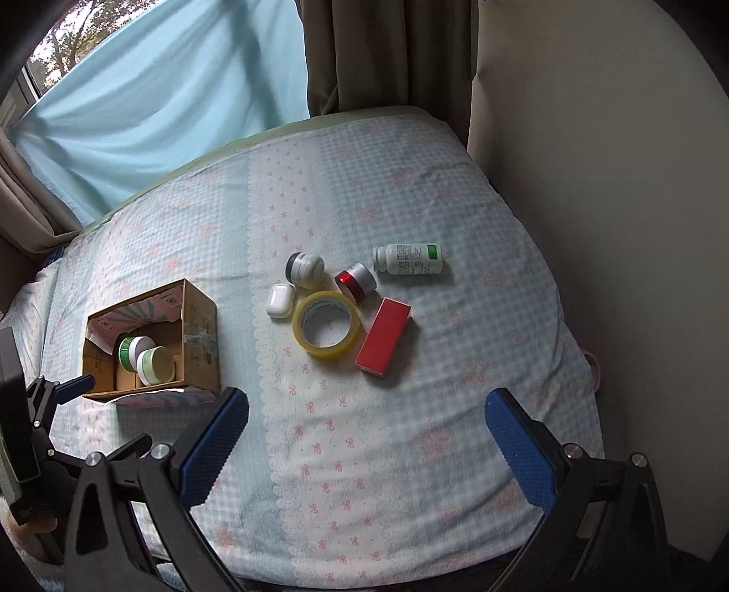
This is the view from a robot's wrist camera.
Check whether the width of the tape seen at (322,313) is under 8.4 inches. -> Yes.
